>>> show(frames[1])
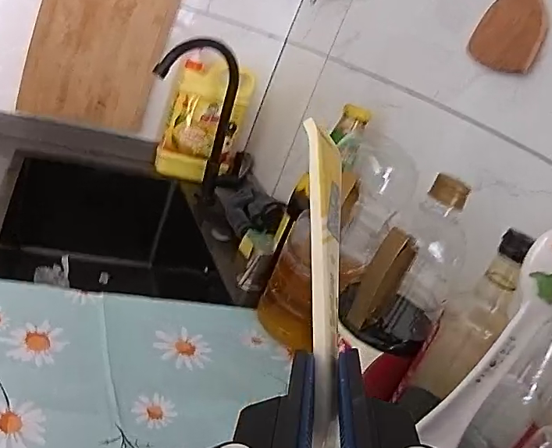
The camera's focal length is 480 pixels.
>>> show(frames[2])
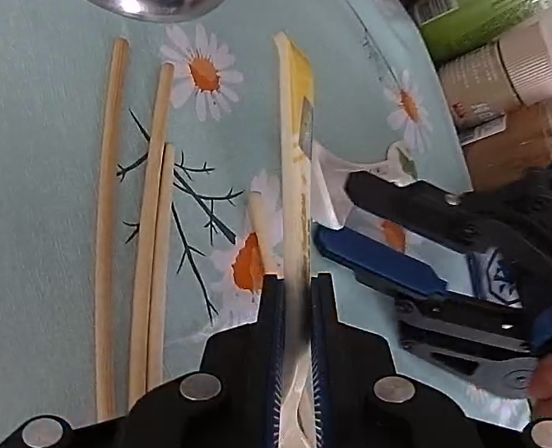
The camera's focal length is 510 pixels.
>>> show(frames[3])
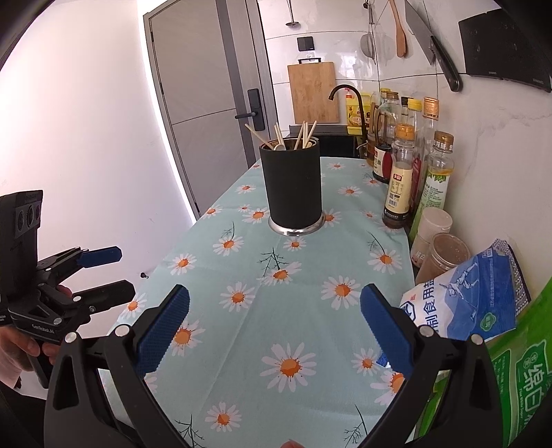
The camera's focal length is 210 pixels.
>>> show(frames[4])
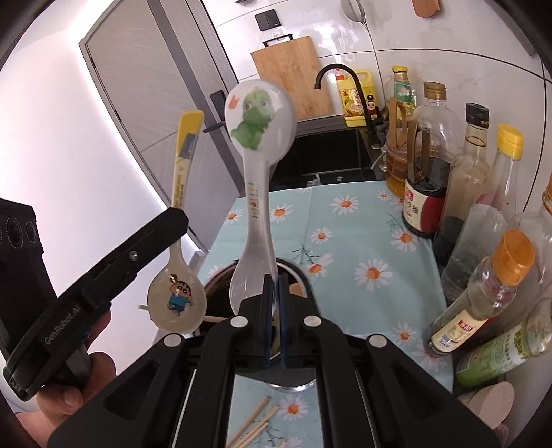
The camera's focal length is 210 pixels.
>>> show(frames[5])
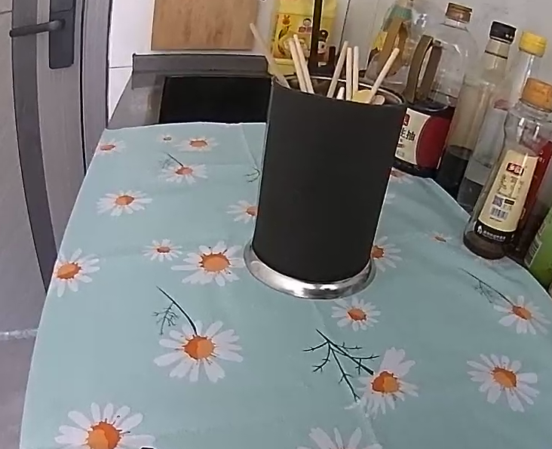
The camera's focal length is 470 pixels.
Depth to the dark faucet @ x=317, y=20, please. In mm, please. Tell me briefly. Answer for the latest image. 1015 mm.
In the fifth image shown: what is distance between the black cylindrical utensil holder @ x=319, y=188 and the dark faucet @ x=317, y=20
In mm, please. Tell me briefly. About 807 mm, straight-line.
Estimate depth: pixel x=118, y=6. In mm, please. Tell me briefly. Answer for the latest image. The depth is 1049 mm.
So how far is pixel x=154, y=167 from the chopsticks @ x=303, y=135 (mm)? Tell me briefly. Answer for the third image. Roughly 1493 mm.
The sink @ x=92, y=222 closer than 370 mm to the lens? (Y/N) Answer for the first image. N
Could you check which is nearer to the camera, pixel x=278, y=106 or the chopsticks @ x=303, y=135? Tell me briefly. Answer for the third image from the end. That's the chopsticks @ x=303, y=135.
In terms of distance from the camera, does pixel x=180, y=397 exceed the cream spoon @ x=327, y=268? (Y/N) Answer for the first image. Y
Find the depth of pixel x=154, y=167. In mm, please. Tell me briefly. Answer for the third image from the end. Roughly 1443 mm.
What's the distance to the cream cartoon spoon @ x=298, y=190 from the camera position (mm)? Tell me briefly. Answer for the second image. The camera is 134 mm from the cream cartoon spoon @ x=298, y=190.
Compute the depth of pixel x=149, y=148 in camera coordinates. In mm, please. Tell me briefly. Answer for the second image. 163 mm from the camera.
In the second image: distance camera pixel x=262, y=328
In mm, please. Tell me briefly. The camera is 102 mm from pixel x=262, y=328.
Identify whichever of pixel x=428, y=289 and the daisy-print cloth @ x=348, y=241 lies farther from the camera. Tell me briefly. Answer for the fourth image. Looks like the daisy-print cloth @ x=348, y=241.
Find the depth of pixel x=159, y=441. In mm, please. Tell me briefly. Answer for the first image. About 365 mm.
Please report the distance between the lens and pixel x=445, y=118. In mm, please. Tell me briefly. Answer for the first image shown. Maybe 527 mm.
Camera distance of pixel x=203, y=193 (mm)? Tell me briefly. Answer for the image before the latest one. Maybe 1356 mm.
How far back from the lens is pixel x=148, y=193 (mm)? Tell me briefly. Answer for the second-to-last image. Depth: 1386 mm.
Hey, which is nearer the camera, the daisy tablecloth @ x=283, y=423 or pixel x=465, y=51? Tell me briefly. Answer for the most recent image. Going with the daisy tablecloth @ x=283, y=423.
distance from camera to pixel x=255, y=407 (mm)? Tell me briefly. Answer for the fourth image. Approximately 215 mm.
